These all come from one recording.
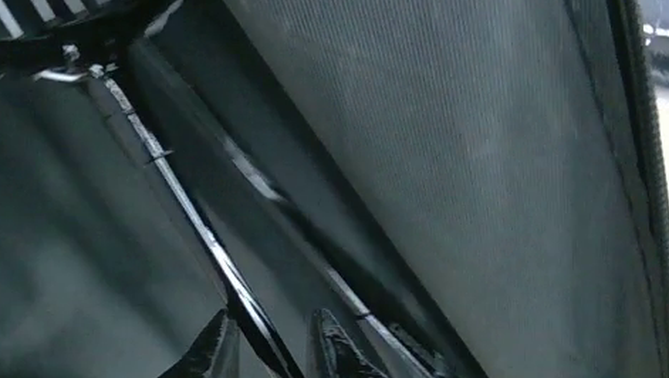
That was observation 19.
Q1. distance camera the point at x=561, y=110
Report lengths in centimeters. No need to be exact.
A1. roughly 11 cm

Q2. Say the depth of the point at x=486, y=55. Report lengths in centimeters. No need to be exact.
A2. roughly 11 cm

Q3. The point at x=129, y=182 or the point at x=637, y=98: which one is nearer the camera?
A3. the point at x=637, y=98

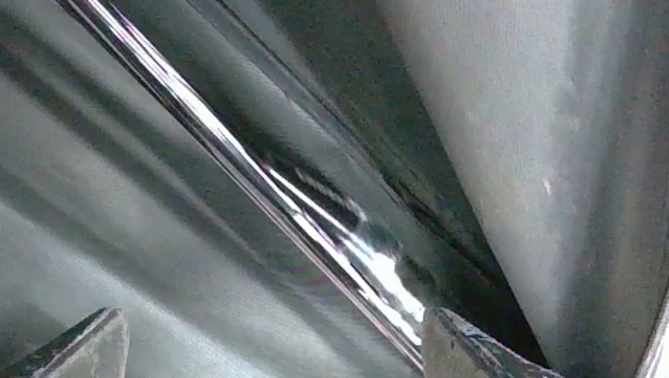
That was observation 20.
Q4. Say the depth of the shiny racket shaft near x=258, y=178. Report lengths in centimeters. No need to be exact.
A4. roughly 20 cm

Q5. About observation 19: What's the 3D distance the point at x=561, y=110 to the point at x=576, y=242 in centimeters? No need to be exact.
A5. roughly 3 cm

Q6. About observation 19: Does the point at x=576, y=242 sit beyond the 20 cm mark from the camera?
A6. no

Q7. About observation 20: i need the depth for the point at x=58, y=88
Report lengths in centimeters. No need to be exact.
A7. roughly 17 cm

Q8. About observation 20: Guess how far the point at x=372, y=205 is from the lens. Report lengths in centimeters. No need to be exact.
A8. roughly 23 cm

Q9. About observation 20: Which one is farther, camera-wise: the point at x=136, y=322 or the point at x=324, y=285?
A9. the point at x=324, y=285

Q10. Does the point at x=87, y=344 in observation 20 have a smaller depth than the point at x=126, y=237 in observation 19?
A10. yes

